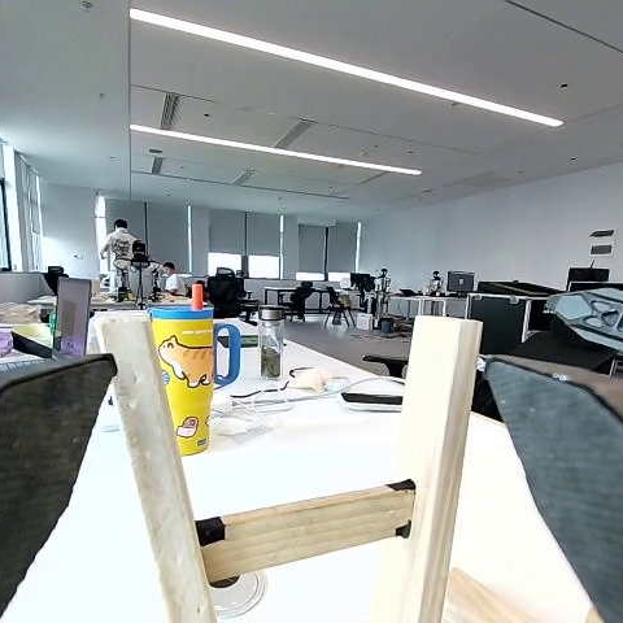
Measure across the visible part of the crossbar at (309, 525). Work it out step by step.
Actual span ~ 2.7 cm
Edge pixels: (304, 500), (315, 556)
Apparent span = sqrt((315 - 304)**2 + (556 - 500)**2) = 57 px
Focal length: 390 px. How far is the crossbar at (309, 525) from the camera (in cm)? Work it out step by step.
Distance = focal length * actual span / apparent span = 390 * 2.7 / 57 = 18.5 cm
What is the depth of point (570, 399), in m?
0.062
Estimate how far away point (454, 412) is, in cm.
20.3
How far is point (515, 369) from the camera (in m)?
0.074
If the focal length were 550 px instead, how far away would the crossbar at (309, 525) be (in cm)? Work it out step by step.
Distance = focal length * actual span / apparent span = 550 * 2.7 / 57 = 26.1 cm
